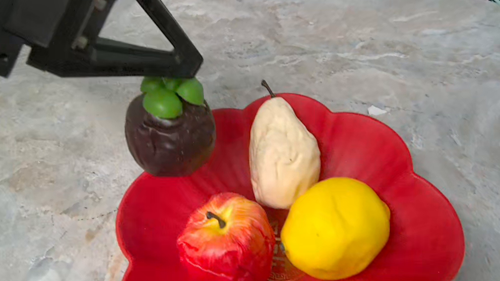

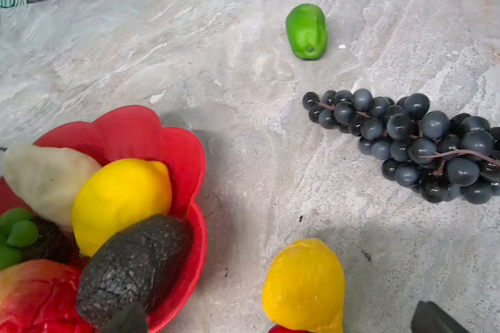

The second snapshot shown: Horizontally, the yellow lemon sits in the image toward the left.
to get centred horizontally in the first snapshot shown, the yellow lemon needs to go left.
